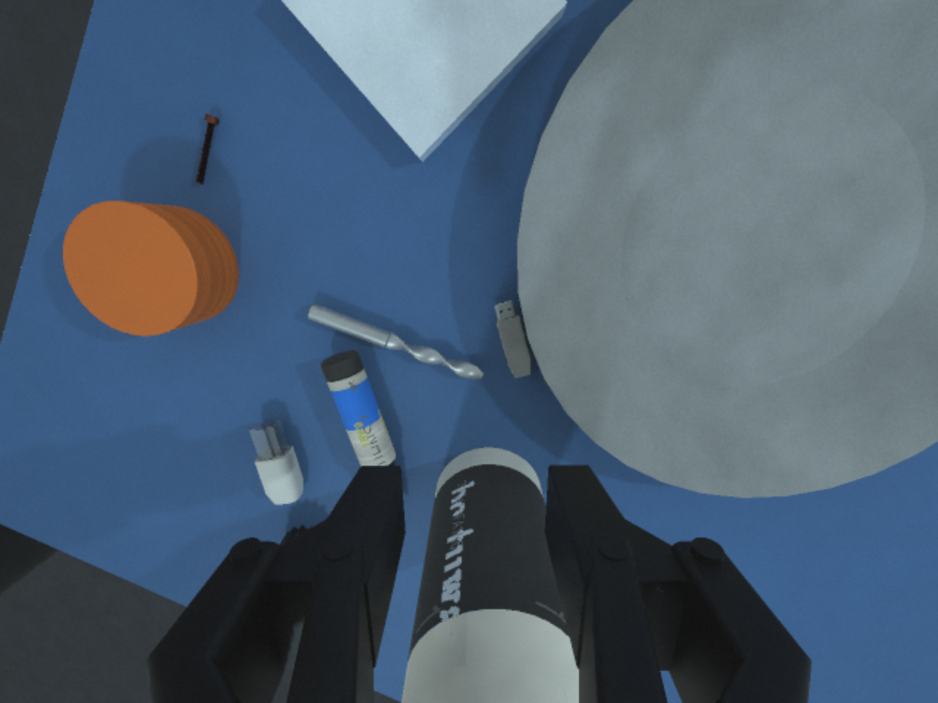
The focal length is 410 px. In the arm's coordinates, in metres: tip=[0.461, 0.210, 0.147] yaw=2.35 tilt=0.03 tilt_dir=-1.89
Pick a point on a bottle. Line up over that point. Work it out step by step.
Bottle: pixel (490, 592)
Going straight down, the gripper lands at: (476, 374)
Gap right in the picture ≈ 0.004 m
Gap up in the picture ≈ -0.040 m
Picture right, in the arm's axes = (cos(yaw), sin(yaw)) = (cos(2.35), sin(2.35)) = (-0.703, 0.711)
Picture up, in the arm's axes = (-sin(yaw), cos(yaw)) = (-0.711, -0.703)
Move = gap right * picture right + gap up * picture up = 0.004 * (-0.703, 0.711) + (-0.040) * (-0.711, -0.703) = (0.026, 0.031) m
Goal = tip + move = (0.461, 0.210) + (0.026, 0.031) = (0.487, 0.241) m
Distance to move = sqrt(0.026^2 + 0.031^2) = 0.040 m
Lined up before moving (within 0.02 m)? 0.040 >= 0.02, so no
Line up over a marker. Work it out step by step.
Marker: pixel (358, 409)
Going straight down, the gripper lands at: (476, 374)
Gap right in the picture ≈ -0.052 m
Gap up in the picture ≈ -0.012 m
Picture right, in the arm's axes = (cos(yaw), sin(yaw)) = (cos(2.35), sin(2.35)) = (-0.703, 0.711)
Picture up, in the arm's axes = (-sin(yaw), cos(yaw)) = (-0.711, -0.703)
Move = gap right * picture right + gap up * picture up = -0.052 * (-0.703, 0.711) + (-0.012) * (-0.711, -0.703) = (0.045, -0.029) m
Goal = tip + move = (0.461, 0.210) + (0.045, -0.029) = (0.506, 0.181) m
Distance to move = sqrt(0.045^2 + (-0.029)^2) = 0.054 m
Lined up before moving (within 0.02 m)? 0.054 >= 0.02, so no
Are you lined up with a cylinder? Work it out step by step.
Cylinder: pixel (148, 265)
Going straight down, the gripper lands at: (476, 374)
Gap right in the picture ≈ -0.121 m
Gap up in the picture ≈ 0.050 m
Picture right, in the arm's axes = (cos(yaw), sin(yaw)) = (cos(2.35), sin(2.35)) = (-0.703, 0.711)
Picture up, in the arm's axes = (-sin(yaw), cos(yaw)) = (-0.711, -0.703)
Move = gap right * picture right + gap up * picture up = -0.121 * (-0.703, 0.711) + 0.050 * (-0.711, -0.703) = (0.050, -0.121) m
Goal = tip + move = (0.461, 0.210) + (0.050, -0.121) = (0.511, 0.089) m
Distance to move = sqrt(0.050^2 + (-0.121)^2) = 0.131 m
Lined up (within 0.02 m)? 0.131 >= 0.02, so no
